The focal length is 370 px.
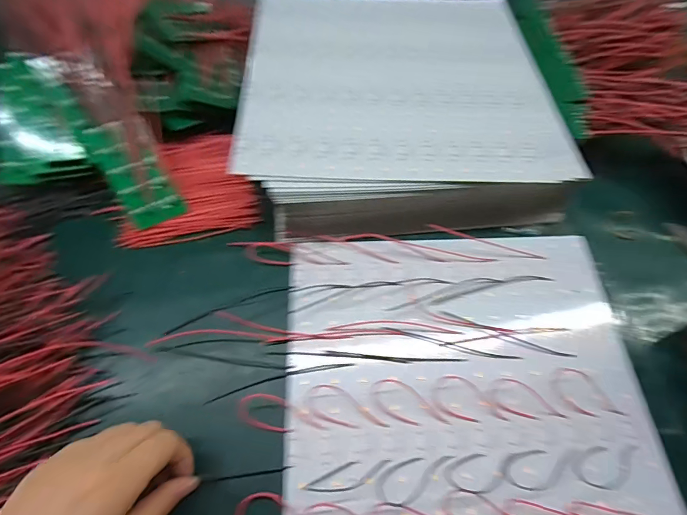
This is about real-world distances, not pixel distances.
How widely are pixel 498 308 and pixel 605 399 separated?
10.5 cm

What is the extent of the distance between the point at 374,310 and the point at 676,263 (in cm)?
30.3

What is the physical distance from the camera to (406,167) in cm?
32.1

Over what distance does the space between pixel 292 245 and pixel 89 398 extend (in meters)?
0.196

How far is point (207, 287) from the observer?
332mm

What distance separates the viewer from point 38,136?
0.352m

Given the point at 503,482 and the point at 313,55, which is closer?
the point at 503,482

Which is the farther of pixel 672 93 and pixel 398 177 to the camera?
pixel 672 93

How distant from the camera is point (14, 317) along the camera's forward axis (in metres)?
0.279

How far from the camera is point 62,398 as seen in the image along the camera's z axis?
0.887ft

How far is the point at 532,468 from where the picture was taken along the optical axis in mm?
248

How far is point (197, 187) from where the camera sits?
37.1cm

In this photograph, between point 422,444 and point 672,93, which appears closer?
point 422,444

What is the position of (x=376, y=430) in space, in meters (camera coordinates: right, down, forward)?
(0.025, 0.128, 0.264)

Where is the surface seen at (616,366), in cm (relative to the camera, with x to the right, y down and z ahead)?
(22.6, 9.0, 29.0)

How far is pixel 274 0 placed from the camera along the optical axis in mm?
446

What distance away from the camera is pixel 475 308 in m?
0.312

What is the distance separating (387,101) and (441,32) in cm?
13.6

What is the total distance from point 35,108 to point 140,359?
24.6 cm

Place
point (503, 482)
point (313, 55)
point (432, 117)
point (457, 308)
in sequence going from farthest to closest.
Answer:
point (313, 55)
point (432, 117)
point (457, 308)
point (503, 482)

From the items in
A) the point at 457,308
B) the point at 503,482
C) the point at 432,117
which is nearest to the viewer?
the point at 503,482

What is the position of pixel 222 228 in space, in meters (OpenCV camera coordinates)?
(-0.114, -0.026, 0.361)

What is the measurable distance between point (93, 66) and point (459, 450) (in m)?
0.456
